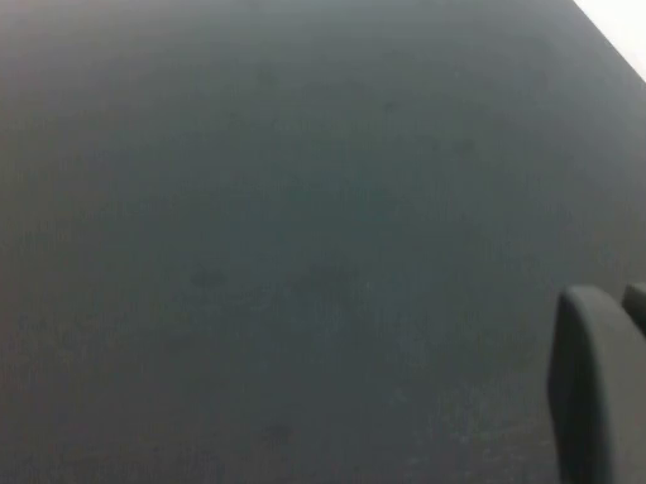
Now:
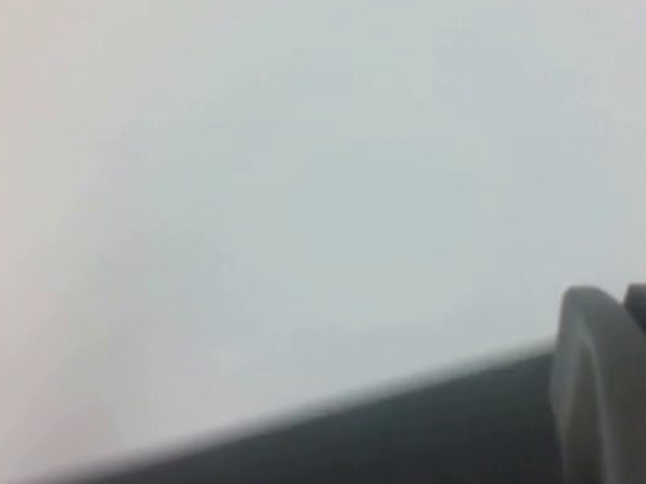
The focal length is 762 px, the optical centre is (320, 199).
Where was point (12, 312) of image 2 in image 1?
out of view
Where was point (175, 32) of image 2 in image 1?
out of view
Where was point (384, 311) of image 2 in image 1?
out of view
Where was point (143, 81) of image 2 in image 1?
out of view
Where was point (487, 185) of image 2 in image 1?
out of view
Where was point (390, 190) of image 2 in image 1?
out of view
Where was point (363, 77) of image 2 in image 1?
out of view
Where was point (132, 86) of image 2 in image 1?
out of view
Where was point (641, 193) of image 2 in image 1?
out of view
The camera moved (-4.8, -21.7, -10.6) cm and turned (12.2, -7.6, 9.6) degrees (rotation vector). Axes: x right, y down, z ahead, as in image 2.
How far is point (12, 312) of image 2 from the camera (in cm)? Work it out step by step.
Same point in image 1: out of view, so can't triangulate
Depth by eye ≈ 65.3 cm
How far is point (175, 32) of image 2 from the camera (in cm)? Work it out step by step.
Same point in image 1: out of view, so can't triangulate
Depth by eye ≈ 60.7 cm
